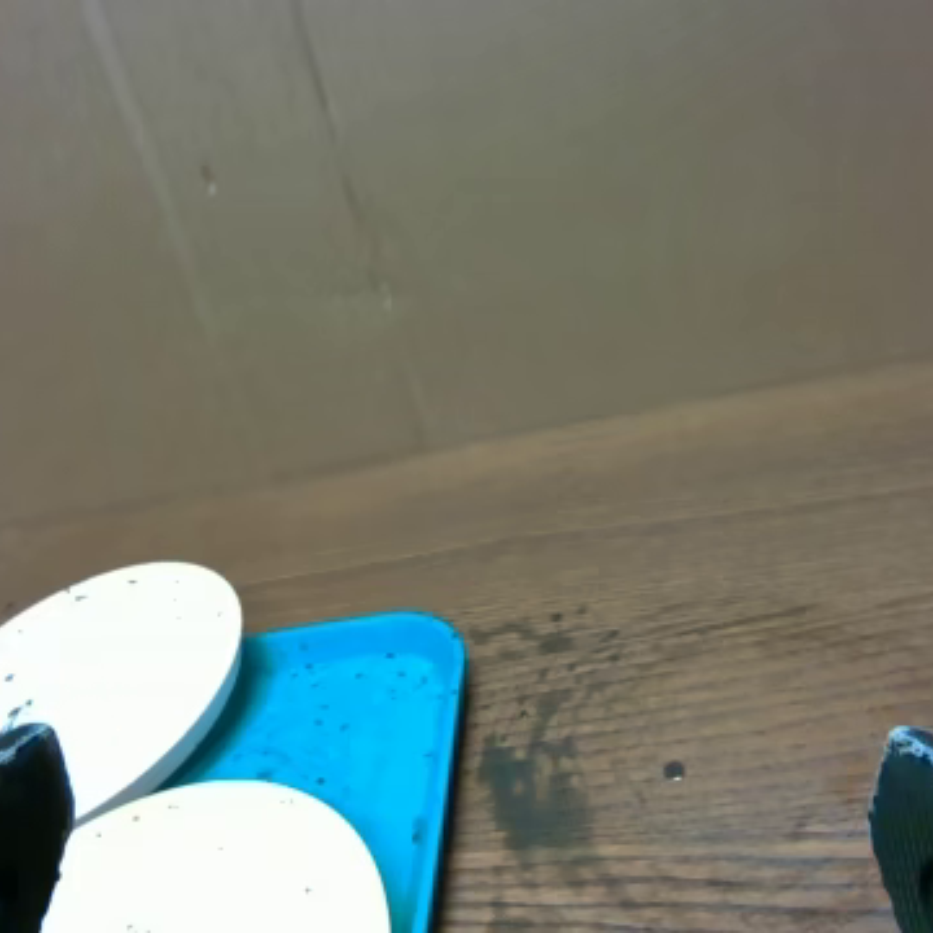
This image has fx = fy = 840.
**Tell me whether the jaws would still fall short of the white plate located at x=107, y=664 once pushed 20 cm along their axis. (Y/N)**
Y

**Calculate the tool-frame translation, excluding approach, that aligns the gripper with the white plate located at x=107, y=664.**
You'd move 20.0 cm left and 22.2 cm down.

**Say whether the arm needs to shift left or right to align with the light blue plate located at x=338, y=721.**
left

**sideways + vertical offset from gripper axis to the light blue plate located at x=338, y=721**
Go 6.1 cm left and 19.7 cm down.

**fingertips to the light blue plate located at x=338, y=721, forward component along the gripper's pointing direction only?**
That'd be 22.9 cm.

